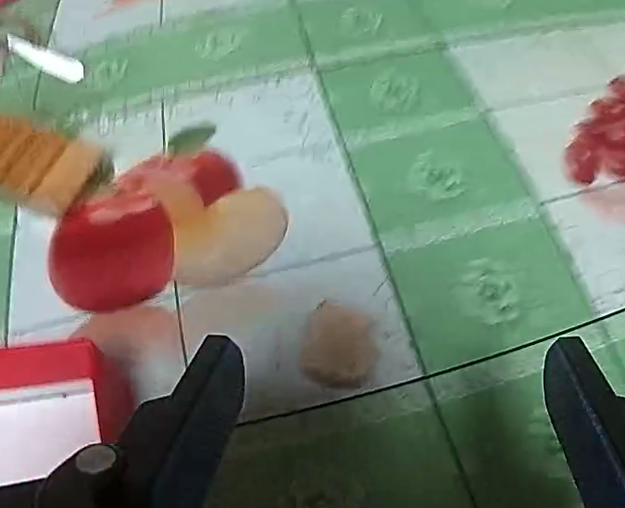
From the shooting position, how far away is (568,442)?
3.76 inches

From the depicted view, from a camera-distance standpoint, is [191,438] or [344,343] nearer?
[191,438]

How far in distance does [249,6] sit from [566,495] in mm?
255

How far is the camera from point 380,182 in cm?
20.0

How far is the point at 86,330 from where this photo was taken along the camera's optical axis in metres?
0.181

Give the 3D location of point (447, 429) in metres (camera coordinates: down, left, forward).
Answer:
(0.050, -0.037, 0.153)

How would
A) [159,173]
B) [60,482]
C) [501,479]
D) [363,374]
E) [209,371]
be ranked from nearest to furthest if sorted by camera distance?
[60,482], [209,371], [501,479], [363,374], [159,173]

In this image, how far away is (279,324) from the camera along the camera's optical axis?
17.5 centimetres

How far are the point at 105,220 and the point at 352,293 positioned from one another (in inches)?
3.83

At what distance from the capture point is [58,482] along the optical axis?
0.248ft

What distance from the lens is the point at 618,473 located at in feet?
0.234

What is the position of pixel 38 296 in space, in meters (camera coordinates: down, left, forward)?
(0.017, 0.100, 0.191)

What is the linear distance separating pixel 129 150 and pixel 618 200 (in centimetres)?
19.1

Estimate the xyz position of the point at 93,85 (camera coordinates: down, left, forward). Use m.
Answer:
(-0.076, 0.106, 0.249)

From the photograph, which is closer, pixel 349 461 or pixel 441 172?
pixel 349 461

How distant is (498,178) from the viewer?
196mm

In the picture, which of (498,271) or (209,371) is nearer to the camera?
(209,371)

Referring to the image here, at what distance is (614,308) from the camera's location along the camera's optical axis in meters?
0.165

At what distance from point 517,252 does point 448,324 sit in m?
0.035

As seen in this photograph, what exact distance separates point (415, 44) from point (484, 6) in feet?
0.163

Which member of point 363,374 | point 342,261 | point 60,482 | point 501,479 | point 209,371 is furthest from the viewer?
point 342,261

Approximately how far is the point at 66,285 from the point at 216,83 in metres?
0.108

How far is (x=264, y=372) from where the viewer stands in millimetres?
168
